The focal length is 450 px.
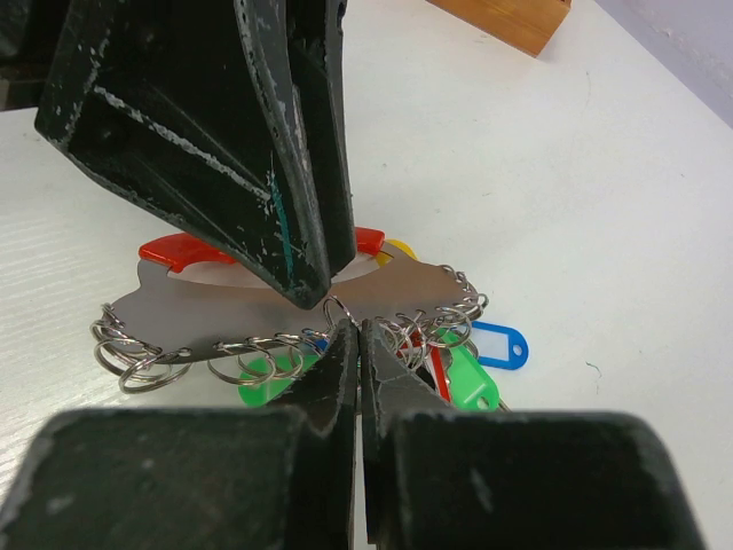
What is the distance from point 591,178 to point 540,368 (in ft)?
0.59

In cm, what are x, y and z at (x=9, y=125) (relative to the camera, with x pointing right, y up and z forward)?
(-16.8, 7.1, 20.8)

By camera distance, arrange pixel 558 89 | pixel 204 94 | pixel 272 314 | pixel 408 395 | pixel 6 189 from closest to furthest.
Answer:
pixel 408 395, pixel 204 94, pixel 272 314, pixel 6 189, pixel 558 89

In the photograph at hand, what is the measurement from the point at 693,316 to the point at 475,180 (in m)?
0.17

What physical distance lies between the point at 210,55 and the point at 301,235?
48 millimetres

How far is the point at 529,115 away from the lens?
357 mm

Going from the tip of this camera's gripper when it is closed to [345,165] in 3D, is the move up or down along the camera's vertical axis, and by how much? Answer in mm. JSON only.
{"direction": "up", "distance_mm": 52}

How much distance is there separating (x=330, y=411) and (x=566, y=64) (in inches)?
18.03

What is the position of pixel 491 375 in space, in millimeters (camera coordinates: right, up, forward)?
(63, -49, 223)

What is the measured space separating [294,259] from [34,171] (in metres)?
0.15

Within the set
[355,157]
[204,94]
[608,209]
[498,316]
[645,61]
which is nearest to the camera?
[204,94]

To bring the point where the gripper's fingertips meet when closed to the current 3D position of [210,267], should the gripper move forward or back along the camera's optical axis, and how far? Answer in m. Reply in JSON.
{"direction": "forward", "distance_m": 0.024}

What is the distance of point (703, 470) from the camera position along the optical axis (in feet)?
0.77

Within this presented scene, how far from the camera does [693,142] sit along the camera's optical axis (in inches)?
16.68

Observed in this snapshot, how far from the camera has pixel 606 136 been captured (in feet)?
1.24

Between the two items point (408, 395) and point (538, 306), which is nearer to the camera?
point (408, 395)

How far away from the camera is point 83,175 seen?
20.7 centimetres

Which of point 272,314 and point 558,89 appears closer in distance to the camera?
point 272,314

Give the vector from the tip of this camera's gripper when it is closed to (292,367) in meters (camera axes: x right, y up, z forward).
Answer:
(-0.026, -0.018, 0.021)

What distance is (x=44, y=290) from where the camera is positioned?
177 millimetres

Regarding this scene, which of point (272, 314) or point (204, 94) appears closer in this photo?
point (204, 94)

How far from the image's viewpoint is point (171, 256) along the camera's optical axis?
16.8 centimetres

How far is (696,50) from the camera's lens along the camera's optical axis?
1.599 feet

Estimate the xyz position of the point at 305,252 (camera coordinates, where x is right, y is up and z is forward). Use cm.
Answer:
(-1.7, 0.7, 12.6)

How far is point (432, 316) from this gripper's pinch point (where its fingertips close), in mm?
41

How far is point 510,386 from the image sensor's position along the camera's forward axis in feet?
0.73

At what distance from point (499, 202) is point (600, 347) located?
0.353ft
